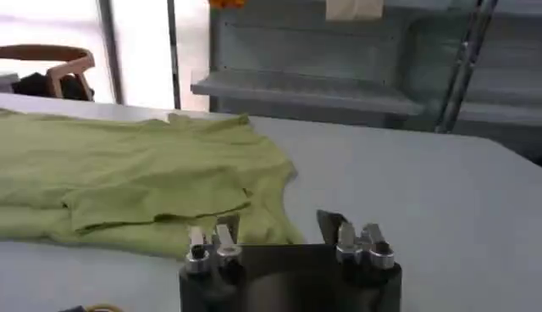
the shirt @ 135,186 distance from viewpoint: 31.2 cm.
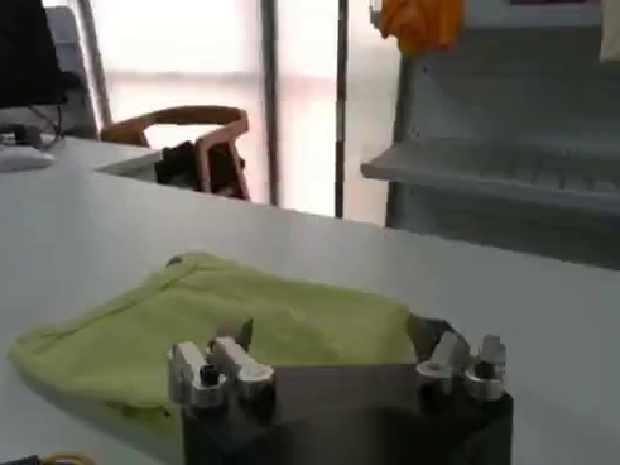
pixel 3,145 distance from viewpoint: 101.0 cm.
